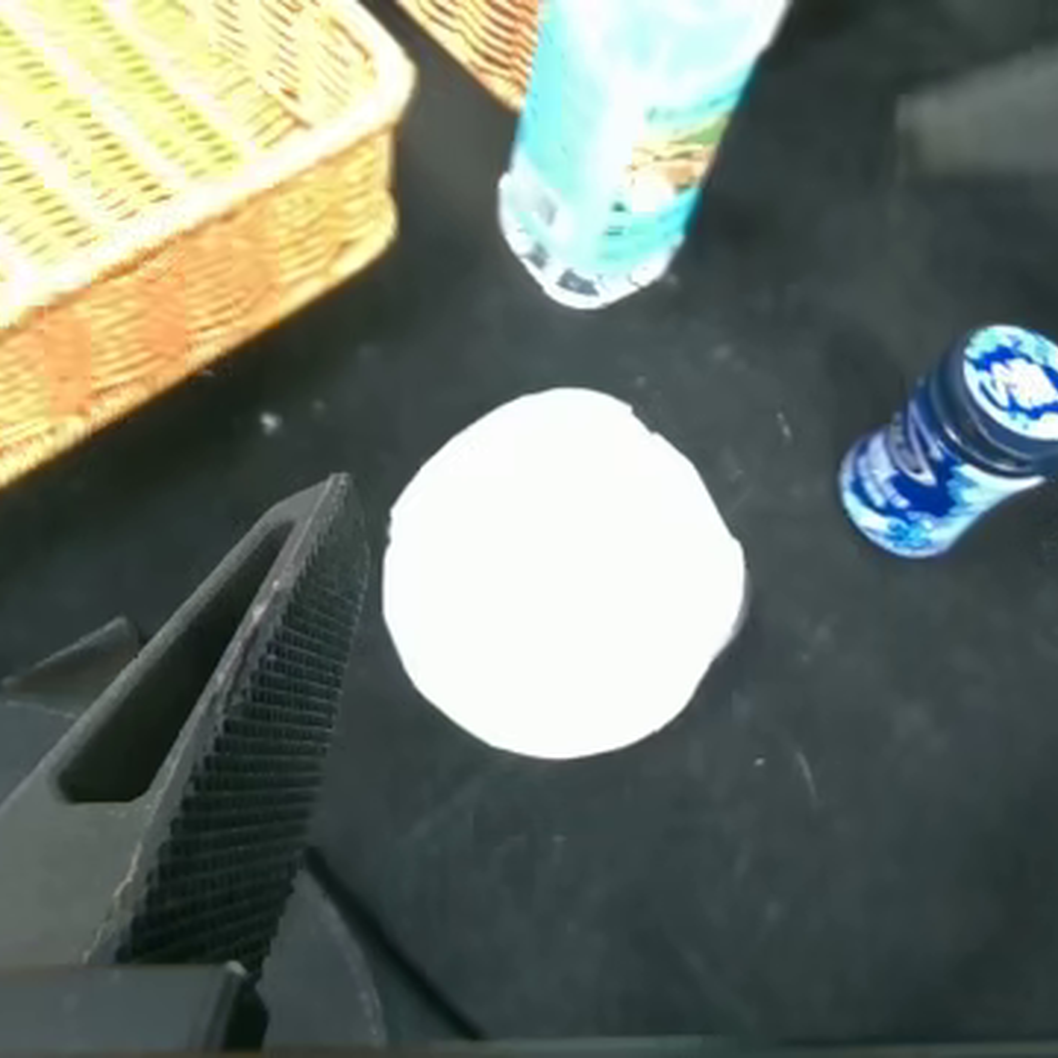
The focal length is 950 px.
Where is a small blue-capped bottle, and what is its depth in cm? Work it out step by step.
Pixel: (991, 427)
Edge pixels: (914, 392), (1012, 494)
Apparent span = √((1012 − 914)² + (494 − 392)²) = 141 px
Real span ≈ 4.3 cm
Depth = focal length × real span / apparent span = 950 × 4.3 / 141 = 29.0 cm
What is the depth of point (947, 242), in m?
0.41
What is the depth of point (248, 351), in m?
0.30
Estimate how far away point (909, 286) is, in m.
0.39
